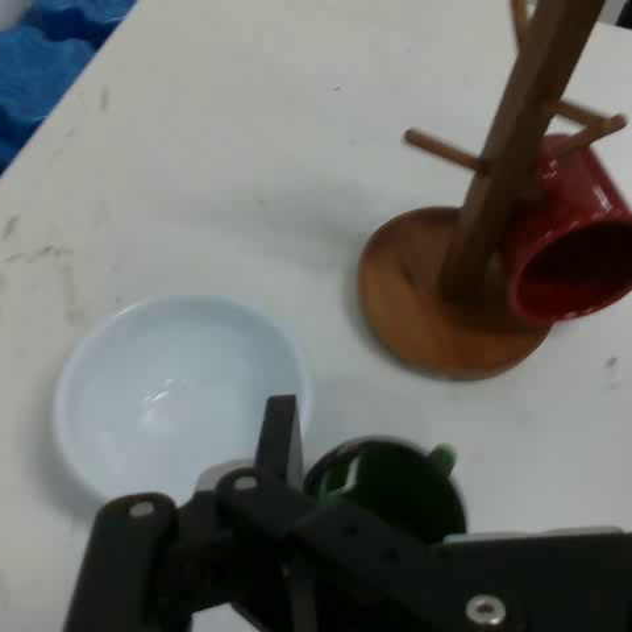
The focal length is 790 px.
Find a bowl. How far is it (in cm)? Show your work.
Position in the image: (178, 393)
Endpoints: (63, 461), (276, 329)
Size in pixels = sqrt((276 - 63)^2 + (461 - 329)^2) = 251 px
True size ≈ 15.8 cm
Depth = focal length * true size / size in pixels = 790 * 15.8 / 251 = 49.7 cm
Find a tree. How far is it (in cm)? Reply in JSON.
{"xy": [497, 198], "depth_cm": 47.9}
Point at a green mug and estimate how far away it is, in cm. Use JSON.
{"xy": [383, 479], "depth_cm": 42.9}
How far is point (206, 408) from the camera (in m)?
0.517
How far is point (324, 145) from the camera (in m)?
0.672
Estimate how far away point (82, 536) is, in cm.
47.2
